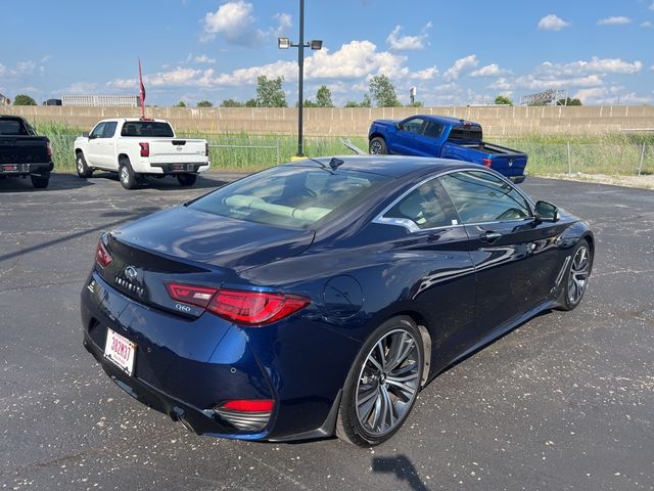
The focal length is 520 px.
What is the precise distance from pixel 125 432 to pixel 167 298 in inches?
39.1

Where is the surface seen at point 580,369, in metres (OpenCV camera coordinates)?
(1.88, 0.92, 3.85)

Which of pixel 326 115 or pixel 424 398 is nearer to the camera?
pixel 424 398

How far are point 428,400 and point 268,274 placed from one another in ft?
5.22

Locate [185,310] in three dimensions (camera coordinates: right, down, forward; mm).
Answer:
(-639, 293, 2354)

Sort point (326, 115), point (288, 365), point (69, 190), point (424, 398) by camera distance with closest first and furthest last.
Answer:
point (288, 365), point (424, 398), point (69, 190), point (326, 115)

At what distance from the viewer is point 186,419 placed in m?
2.41

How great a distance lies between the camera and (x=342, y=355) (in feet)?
8.27

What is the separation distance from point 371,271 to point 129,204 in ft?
30.5

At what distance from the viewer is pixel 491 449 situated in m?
2.85

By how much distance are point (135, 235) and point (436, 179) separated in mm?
1944

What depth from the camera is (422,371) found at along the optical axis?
3.12 metres

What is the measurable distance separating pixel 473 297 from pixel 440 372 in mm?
615

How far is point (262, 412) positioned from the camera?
2.34 meters

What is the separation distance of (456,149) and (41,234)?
380 inches

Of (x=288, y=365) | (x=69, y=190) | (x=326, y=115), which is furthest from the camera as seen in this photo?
(x=326, y=115)

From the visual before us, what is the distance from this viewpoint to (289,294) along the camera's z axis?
7.72ft

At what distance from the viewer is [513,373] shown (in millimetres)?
3744

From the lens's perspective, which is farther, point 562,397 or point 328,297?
point 562,397

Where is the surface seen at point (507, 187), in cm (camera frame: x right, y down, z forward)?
(146, -47, 421)

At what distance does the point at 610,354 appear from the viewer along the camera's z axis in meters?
4.12

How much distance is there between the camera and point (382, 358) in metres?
2.83

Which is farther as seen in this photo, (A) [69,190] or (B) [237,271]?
(A) [69,190]
